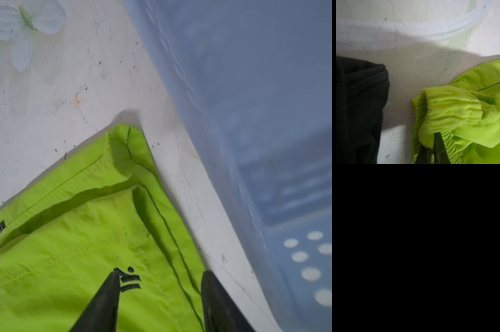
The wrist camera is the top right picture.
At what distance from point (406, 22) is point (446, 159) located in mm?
99

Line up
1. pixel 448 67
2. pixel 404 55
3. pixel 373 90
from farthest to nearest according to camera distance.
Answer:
pixel 448 67 → pixel 404 55 → pixel 373 90

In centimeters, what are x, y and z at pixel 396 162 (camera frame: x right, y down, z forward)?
(-2.2, 8.0, 11.2)

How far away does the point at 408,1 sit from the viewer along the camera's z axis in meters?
0.08

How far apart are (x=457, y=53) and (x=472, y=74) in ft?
0.12

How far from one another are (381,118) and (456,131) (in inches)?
3.23

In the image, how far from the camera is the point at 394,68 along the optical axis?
0.288ft

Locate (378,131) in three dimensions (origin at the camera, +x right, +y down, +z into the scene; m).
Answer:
(-0.027, 0.032, 0.075)

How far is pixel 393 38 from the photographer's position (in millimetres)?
81

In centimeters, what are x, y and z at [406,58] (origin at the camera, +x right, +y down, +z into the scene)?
(-1.0, -2.0, 8.9)

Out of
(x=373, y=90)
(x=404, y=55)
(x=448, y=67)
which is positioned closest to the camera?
(x=373, y=90)

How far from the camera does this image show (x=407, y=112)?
10.3 cm

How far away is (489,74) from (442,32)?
10.4 cm

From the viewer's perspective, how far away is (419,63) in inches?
3.78

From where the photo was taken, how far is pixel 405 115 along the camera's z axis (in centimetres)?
10.3

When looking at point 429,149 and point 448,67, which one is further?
point 448,67

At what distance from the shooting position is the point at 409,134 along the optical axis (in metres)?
0.11

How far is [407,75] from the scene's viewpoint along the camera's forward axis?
9.4 centimetres

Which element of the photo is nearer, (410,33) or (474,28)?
(410,33)

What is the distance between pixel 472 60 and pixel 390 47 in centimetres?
11.0

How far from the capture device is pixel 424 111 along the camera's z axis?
87 mm
